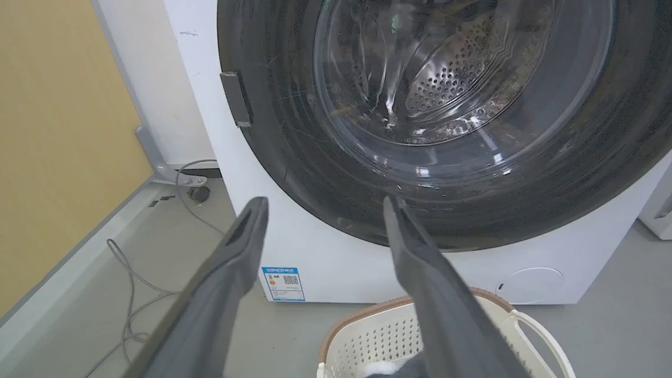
So how far is the spot at pixel (23, 129) from the point at (87, 18) in millimetres? No need to be exact.
Answer: About 351 millimetres.
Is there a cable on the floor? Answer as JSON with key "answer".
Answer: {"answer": "yes"}
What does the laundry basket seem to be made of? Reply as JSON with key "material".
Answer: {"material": "plastic"}
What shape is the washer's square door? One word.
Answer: Round
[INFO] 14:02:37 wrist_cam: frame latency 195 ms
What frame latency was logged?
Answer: 195 ms
